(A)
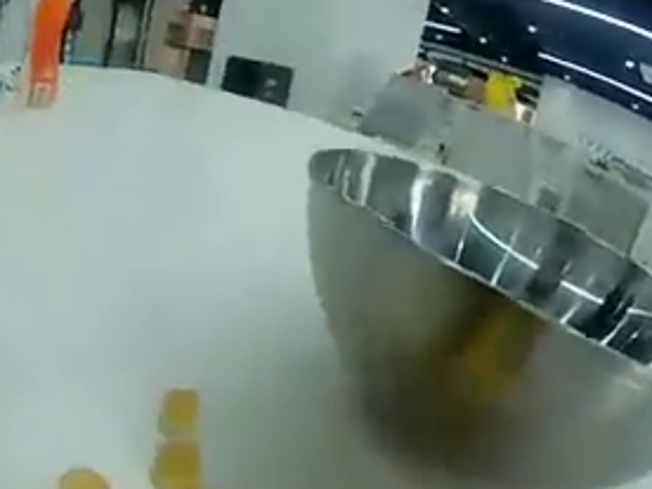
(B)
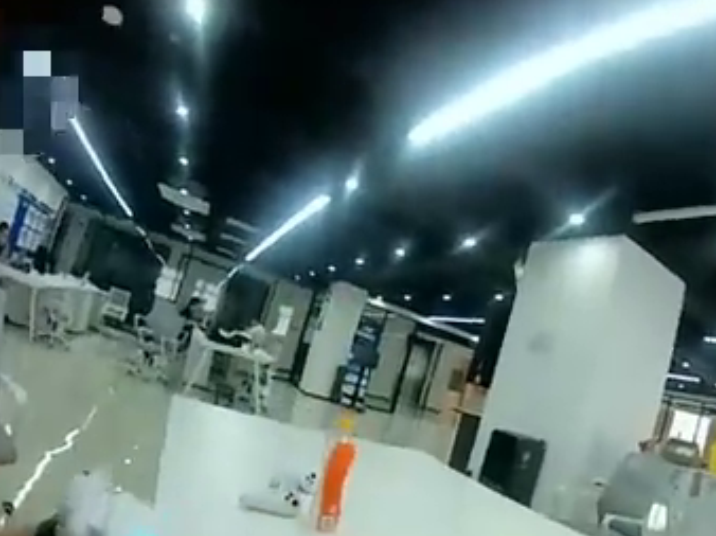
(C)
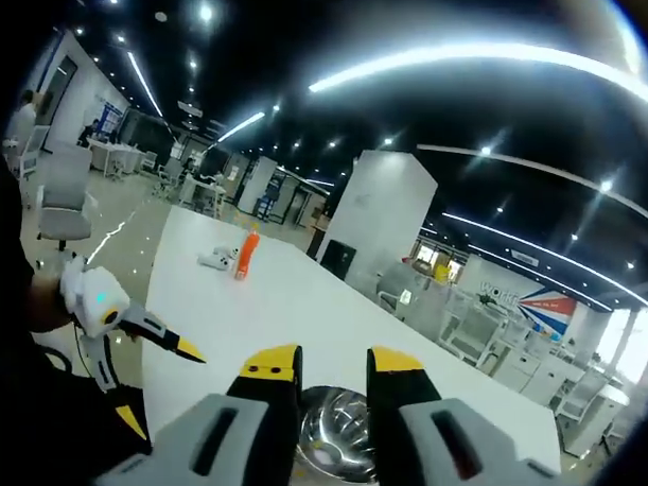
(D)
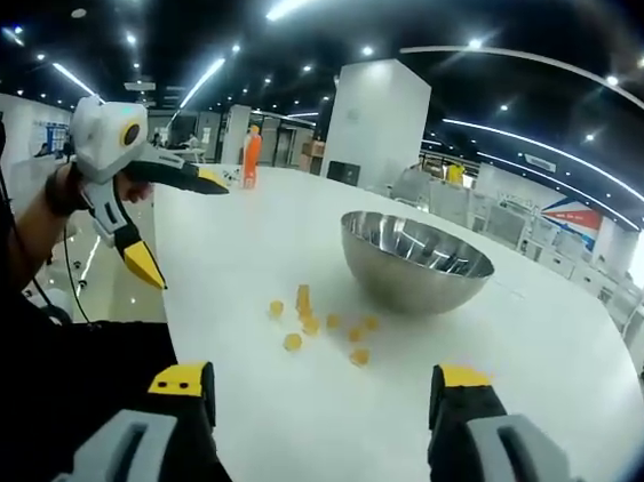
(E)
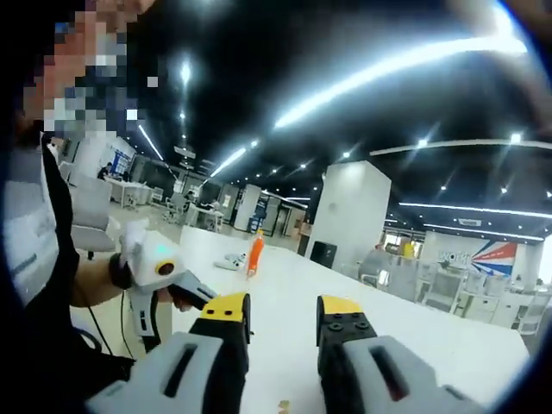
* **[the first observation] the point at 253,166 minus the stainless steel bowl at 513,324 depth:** 0.456 meters
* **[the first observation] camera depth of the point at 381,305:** 0.138 meters
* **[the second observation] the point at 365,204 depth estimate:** 4.759 meters
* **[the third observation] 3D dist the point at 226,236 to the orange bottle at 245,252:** 0.641 meters
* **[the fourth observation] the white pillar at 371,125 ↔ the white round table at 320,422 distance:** 3.301 meters
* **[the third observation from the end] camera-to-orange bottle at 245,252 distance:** 0.817 meters
